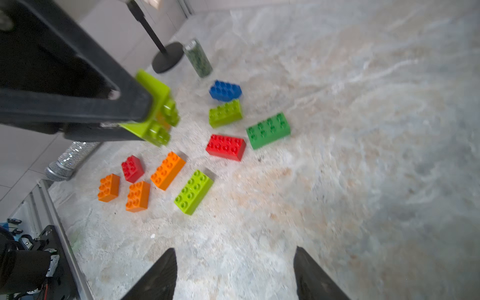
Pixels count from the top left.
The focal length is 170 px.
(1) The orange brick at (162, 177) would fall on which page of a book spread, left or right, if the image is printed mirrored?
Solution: right
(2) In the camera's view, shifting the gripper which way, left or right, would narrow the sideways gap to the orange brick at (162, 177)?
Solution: left
